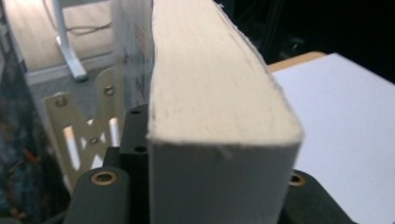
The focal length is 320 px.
How far into the scene is the slotted metal plate @ 85,132, counting from the camera? Roughly is fine.
0.28 m
Looking at this photo, what's the depth of the spot at 52,113? Roughly is fine.
0.25 m
what is distance of the spot at 17,179 to the camera
Roughly is fine.
0.17 m
